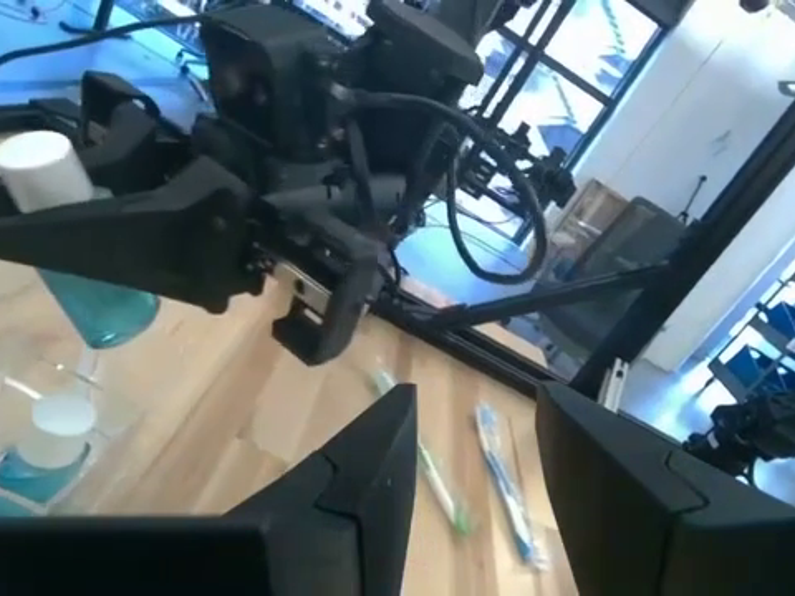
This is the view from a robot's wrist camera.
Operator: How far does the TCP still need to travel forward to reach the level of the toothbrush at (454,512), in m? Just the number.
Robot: 0.257
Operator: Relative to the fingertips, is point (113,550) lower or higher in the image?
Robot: Lower
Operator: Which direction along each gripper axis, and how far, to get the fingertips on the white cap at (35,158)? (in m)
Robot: 0.139 left, 0.041 up, 0.080 forward
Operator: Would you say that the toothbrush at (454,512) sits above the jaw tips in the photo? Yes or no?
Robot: No
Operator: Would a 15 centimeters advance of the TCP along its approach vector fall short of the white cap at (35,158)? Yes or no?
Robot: No
